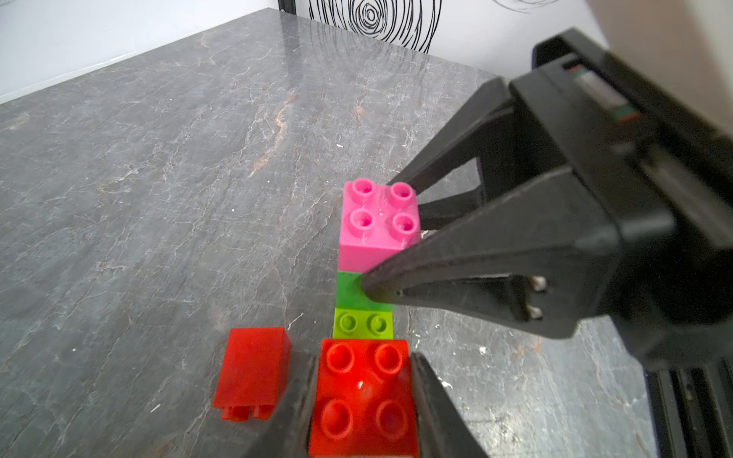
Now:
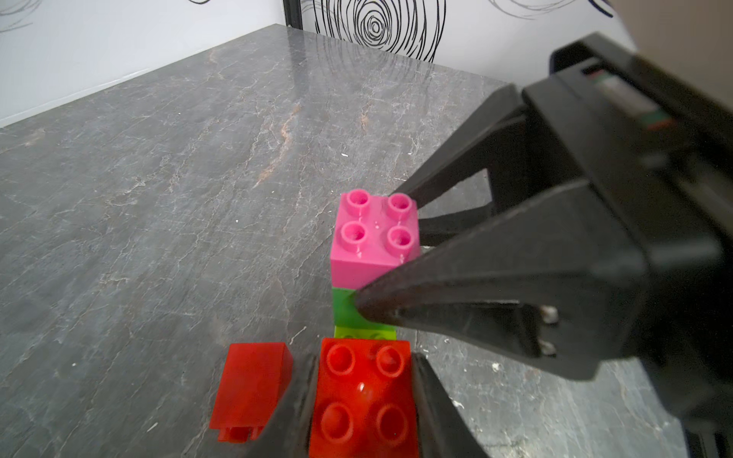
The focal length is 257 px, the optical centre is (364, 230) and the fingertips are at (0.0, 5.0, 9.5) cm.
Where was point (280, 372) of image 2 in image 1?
[279, 356]
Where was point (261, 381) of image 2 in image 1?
[261, 364]
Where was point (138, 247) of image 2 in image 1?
[134, 235]
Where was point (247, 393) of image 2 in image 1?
[247, 375]
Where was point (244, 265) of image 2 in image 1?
[241, 254]
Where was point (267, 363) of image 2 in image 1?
[267, 348]
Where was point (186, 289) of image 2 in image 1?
[184, 277]
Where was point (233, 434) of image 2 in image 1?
[235, 413]
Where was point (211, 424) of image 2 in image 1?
[213, 404]
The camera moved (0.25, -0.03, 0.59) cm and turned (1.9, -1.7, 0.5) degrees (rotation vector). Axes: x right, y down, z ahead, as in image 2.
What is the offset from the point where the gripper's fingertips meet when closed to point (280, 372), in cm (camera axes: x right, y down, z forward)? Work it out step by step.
Same point in image 1: (279, 356)
Lens distortion: small
Corrected for the turn = (279, 356) rotated by (-1.9, 1.7, -0.5) degrees = (287, 366)
Shift in x = 287 − 280 = 7 px, too small to triangulate
Depth ≈ 14.3 cm
Right of the camera ≈ -4.7 cm
Down from the camera ≈ 7.4 cm
Offset = (right, down, depth) − fingertips = (-4.7, 7.4, 14.3) − (0.0, 5.0, 9.5) = (-4.7, 2.4, 4.8) cm
Between the fingers? no
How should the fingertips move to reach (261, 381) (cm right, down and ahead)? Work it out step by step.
Same point in image 1: (261, 364)
Lens distortion: small
Corrected for the turn = (261, 364) rotated by (-1.9, 1.7, -0.5) degrees = (269, 374)
Shift in x = 269 − 261 = 8 px, too small to triangulate
Depth ≈ 13.9 cm
Right of the camera ≈ -5.6 cm
Down from the camera ≈ 7.6 cm
Offset = (right, down, depth) − fingertips = (-5.6, 7.6, 13.9) − (0.0, 5.0, 9.5) = (-5.6, 2.6, 4.4) cm
Between the fingers? no
